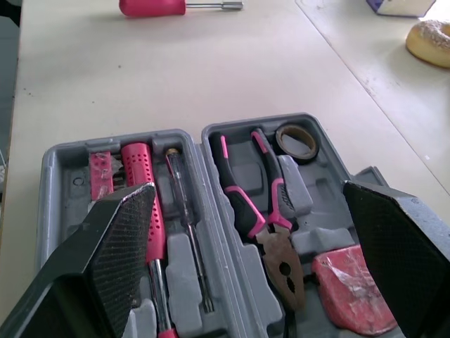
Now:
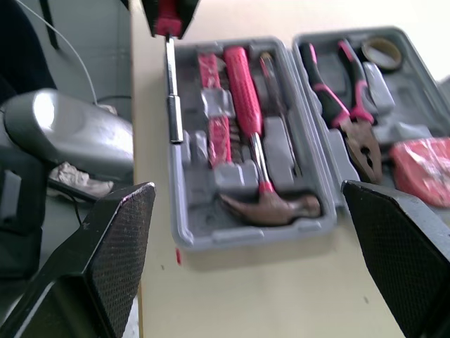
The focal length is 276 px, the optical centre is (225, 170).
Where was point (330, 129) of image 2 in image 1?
[244, 243]
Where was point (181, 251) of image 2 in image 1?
out of view
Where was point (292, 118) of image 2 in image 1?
[201, 233]
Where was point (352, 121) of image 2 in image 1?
[269, 230]
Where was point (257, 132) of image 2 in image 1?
[159, 259]
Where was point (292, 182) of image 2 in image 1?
[200, 325]
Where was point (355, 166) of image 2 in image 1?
[274, 290]
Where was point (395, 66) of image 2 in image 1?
[310, 155]
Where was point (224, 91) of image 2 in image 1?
hidden
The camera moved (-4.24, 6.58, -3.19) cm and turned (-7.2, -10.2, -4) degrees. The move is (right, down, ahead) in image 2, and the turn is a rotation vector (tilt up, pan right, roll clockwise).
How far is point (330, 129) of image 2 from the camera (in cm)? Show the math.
Same point in image 1: (244, 243)
Lens distortion: small
Without the rotation = (244, 243) rotated by (7.2, 10.2, 4) degrees = (289, 211)
Disparity in y = 211 − 129 = 82 px
Pixels from centre = 211 − 170 = 41 px
Depth = (focal length × move down − pixels from centre × move ahead) / disparity = (276 × 6.58 − 41 × (-3.19)) / 82 = (1816.08 − (-130.79)) / 82 = 1946.87 / 82 = 23.7 cm
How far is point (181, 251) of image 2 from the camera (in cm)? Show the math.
Same point in image 1: out of view, so can't triangulate
Depth by eye ≈ 20.3 cm
